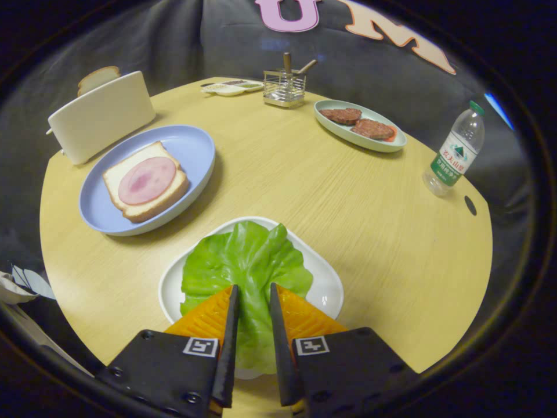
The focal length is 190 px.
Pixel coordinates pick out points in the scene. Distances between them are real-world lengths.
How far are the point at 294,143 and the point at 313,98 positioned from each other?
29.7cm

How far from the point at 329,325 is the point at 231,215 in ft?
0.531

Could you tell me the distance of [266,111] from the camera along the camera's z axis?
37.0 cm

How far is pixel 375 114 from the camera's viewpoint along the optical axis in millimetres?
373

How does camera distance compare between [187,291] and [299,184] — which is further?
[299,184]

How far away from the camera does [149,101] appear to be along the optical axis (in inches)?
11.18

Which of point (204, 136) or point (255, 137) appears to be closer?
point (204, 136)

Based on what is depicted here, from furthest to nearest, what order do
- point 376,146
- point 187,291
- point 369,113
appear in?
point 369,113, point 376,146, point 187,291

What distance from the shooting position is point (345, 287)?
16.9 cm

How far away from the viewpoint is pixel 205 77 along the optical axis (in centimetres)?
69.8

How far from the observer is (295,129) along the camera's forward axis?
1.073 ft

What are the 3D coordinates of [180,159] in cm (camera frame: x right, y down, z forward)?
(-14.0, -8.5, 24.1)

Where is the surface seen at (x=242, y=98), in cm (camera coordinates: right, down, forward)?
(-8.6, -33.8, 41.9)

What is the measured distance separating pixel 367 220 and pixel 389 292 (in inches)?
4.03

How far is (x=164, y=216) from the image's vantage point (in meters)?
0.162

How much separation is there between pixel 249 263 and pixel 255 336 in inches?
2.70

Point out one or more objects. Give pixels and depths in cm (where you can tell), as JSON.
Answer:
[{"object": "leafy greens", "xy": [244, 261], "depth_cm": 15.1}, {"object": "toaster", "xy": [101, 118]}, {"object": "white tray", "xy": [328, 290], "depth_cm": 15.6}, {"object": "round table", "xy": [375, 232], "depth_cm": 20.8}, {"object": "blue plate", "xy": [188, 147], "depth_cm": 25.2}]

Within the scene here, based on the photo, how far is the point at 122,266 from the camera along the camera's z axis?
150mm
